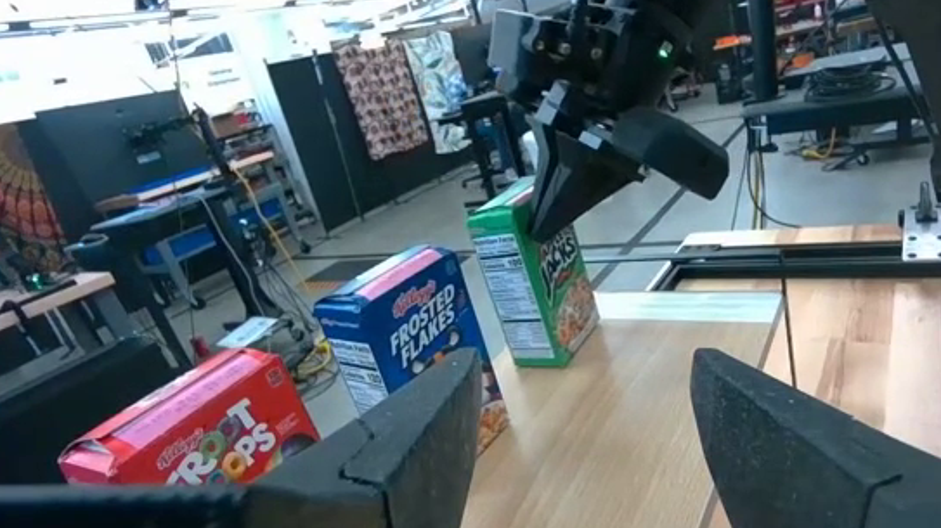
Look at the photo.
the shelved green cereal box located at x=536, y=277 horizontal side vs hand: left
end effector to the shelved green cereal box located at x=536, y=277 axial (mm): 260
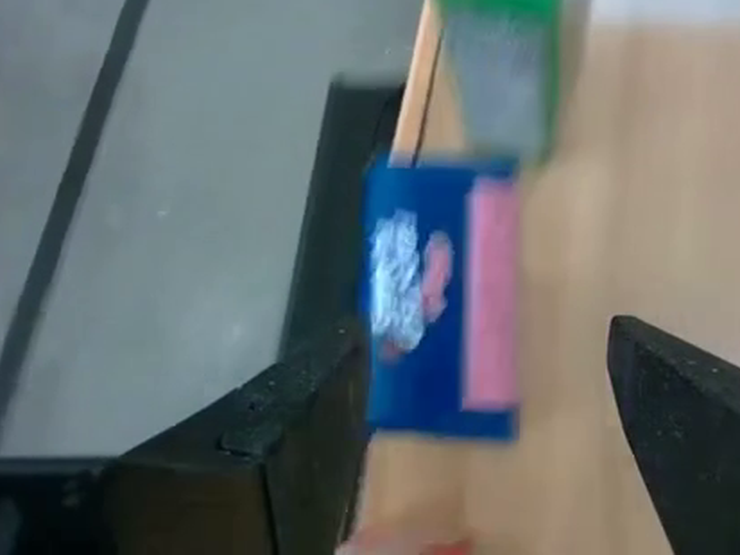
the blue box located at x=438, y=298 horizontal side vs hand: left
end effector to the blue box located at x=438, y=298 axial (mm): 31
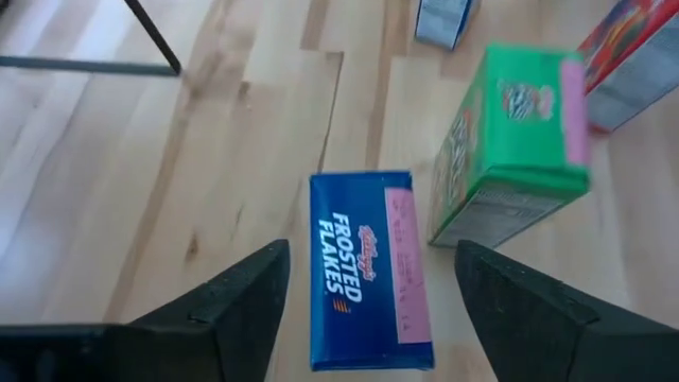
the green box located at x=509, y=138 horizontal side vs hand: right
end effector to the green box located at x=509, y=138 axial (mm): 43
